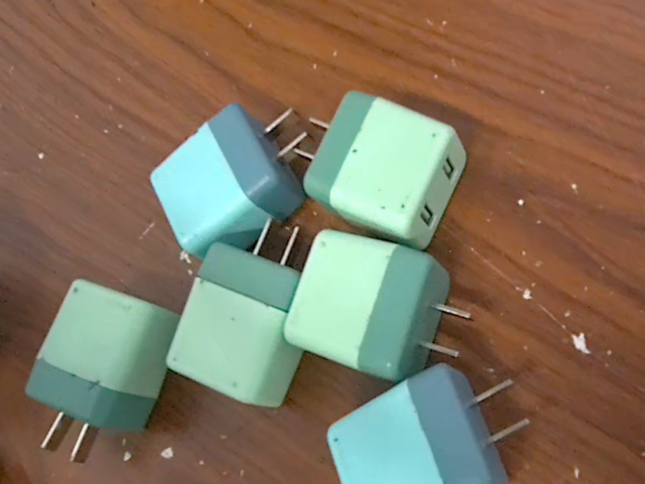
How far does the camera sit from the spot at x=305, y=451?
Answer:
Roughly 23.9 cm.
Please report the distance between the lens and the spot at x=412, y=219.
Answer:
22.7 cm or so.
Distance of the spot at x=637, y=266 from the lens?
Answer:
That's 20.7 cm.
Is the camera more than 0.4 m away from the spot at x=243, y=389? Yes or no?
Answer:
No
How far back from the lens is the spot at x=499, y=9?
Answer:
27.3 cm or so.
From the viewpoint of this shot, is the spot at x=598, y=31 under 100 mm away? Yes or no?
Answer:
No
